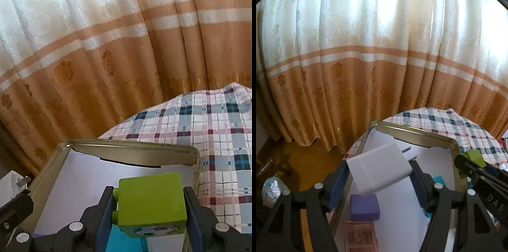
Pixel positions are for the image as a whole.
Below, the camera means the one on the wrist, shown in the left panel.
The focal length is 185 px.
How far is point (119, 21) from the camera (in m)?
0.42
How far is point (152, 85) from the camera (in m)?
0.51
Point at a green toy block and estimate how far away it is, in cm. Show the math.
Position in the image: (153, 201)
Endpoints: (115, 209), (185, 202)
Size in the image = √((185 − 115)² + (209 − 202)²) = 70 px
Physical size ≈ 3.9 cm
Distance = focal length × physical size / size in the image = 185 × 3.9 / 70 = 10.3 cm
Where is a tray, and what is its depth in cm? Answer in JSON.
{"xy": [133, 145], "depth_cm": 22.7}
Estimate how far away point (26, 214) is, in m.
0.12
